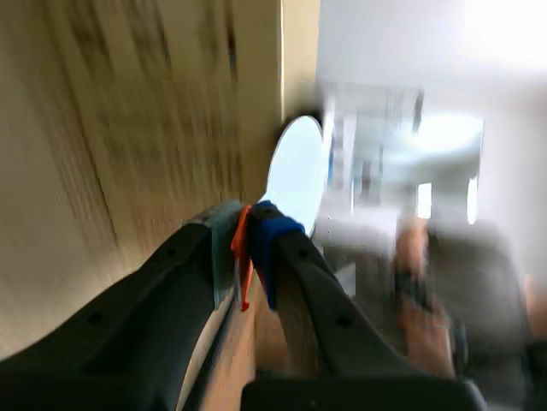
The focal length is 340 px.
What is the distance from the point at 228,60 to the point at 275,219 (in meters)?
0.070

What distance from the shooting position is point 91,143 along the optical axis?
0.169 meters

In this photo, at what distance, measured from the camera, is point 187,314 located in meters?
0.084

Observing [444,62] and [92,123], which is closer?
[92,123]

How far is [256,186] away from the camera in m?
0.155

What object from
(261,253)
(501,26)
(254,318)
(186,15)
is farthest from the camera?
(501,26)

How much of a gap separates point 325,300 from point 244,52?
0.321 ft

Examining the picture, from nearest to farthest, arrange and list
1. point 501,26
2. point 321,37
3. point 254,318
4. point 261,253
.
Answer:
point 261,253, point 254,318, point 501,26, point 321,37

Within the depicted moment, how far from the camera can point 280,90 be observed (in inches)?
5.19

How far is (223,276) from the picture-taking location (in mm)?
104

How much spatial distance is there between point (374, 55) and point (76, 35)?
88.48 inches

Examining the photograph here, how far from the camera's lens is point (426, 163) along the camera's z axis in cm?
254.9

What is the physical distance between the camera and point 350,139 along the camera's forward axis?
8.237 ft

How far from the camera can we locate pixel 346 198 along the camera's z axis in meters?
2.567

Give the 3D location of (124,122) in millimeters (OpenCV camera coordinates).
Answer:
(-73, -38, 156)

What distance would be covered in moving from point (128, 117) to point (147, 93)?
0.018 meters

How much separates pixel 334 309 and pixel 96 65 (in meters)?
0.144

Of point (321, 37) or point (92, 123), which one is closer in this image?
point (92, 123)

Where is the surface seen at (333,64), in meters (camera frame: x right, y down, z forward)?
(0.381, -0.962, 2.304)

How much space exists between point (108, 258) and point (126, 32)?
0.130 m

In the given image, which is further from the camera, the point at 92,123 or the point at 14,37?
the point at 92,123

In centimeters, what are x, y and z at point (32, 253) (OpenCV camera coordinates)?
(-11.2, 2.3, 15.0)

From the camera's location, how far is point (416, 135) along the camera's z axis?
253.4 centimetres
